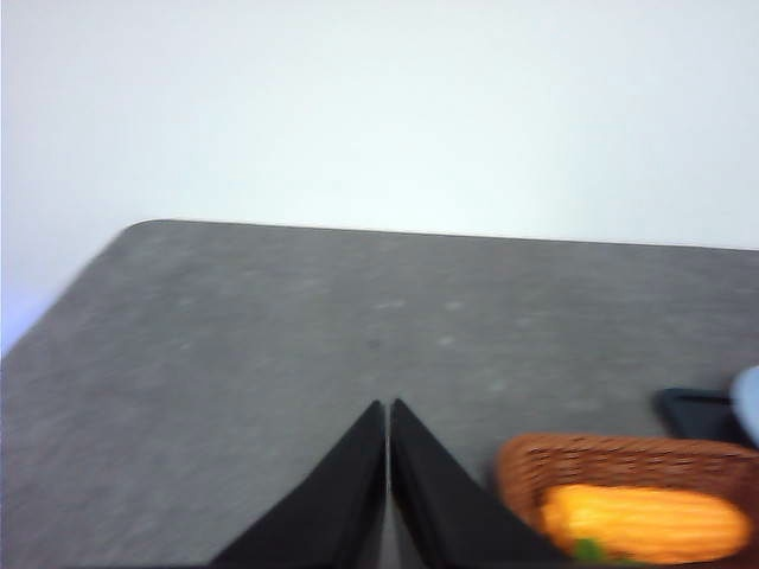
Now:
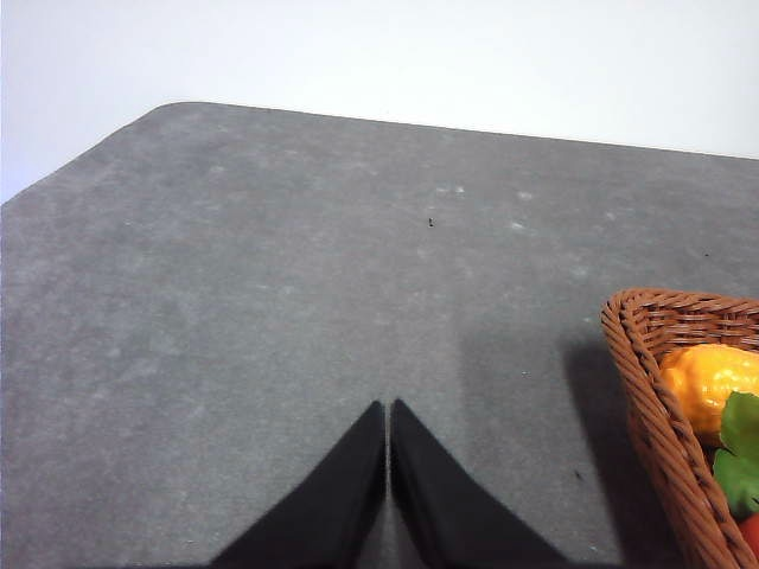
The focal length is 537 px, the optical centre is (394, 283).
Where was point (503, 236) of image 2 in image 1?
[434, 353]
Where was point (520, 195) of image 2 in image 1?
[449, 305]
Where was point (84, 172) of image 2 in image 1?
[65, 316]
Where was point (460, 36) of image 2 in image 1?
[393, 158]
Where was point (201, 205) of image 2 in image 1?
[173, 345]
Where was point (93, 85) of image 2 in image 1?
[61, 209]
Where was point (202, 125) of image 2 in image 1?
[167, 247]
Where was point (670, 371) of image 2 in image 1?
[542, 510]
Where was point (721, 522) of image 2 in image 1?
out of view
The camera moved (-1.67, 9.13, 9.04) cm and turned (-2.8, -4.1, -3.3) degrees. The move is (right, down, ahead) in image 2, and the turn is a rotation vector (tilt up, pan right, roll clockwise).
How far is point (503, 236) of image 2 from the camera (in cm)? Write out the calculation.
In image 1: (434, 353)
Lens distortion: small
With the camera's turn undone = (434, 353) rotated by (2.8, 4.1, 3.3) degrees = (469, 330)
Shift in y = 330 − 236 = 94 px
Pixels from centre = 330 − 283 = 47 px
Depth = (focal length × move down − pixels from centre × move ahead) / shift = (537 × 9.13 − 47 × 9.04) / 94 = (4902.81 − 424.88) / 94 = 4477.93 / 94 = 47.6 cm
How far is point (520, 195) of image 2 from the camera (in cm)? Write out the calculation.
In image 1: (449, 305)
Lens distortion: small
With the camera's turn undone = (449, 305) rotated by (2.8, 4.1, 3.3) degrees = (487, 283)
Shift in y = 283 − 195 = 88 px
Pixels from centre = 283 − 283 = 0 px
Depth = (focal length × move down − pixels from centre × move ahead) / shift = (537 × 9.13 − 0 × 9.04) / 88 = (4902.81 − 0) / 88 = 4902.81 / 88 = 55.7 cm
